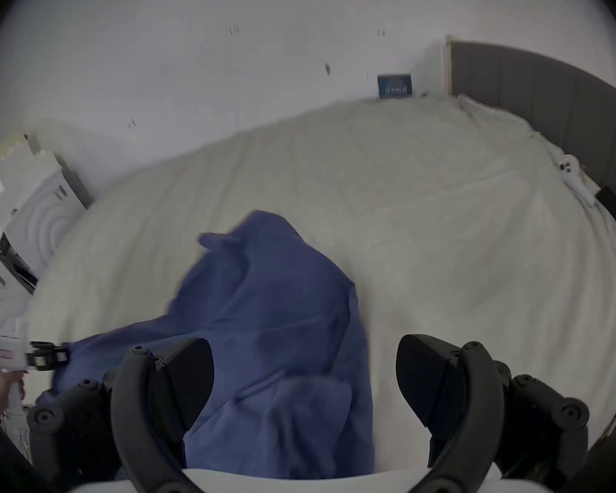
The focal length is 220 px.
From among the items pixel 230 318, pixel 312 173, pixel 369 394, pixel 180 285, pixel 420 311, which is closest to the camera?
pixel 369 394

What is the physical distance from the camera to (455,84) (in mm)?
626

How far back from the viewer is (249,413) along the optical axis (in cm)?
15.0

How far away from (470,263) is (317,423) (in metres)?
0.23

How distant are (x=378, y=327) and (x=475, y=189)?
0.28m

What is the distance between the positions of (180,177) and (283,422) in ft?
2.17

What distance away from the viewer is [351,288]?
0.22m

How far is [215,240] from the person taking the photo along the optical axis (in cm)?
27.6

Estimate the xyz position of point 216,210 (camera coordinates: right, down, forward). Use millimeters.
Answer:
(-171, -67, 377)

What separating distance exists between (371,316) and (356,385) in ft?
0.23

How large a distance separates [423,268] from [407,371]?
0.16 metres

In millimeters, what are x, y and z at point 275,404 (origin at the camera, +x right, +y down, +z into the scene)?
(-28, 137, 154)

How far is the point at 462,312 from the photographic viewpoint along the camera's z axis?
17.6cm

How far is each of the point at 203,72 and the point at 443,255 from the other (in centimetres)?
105.7

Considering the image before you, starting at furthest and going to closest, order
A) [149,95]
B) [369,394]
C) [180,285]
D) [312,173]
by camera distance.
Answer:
[149,95], [312,173], [180,285], [369,394]

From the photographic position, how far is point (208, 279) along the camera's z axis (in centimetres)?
25.2

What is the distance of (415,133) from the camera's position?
432 mm

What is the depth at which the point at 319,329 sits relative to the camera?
19.6 centimetres

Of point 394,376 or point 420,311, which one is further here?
point 420,311

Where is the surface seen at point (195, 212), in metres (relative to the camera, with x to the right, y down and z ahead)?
(-0.227, -0.067, 0.392)

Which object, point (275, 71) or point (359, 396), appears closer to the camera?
point (359, 396)

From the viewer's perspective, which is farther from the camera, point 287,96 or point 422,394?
point 287,96

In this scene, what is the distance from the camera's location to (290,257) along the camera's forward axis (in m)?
0.25
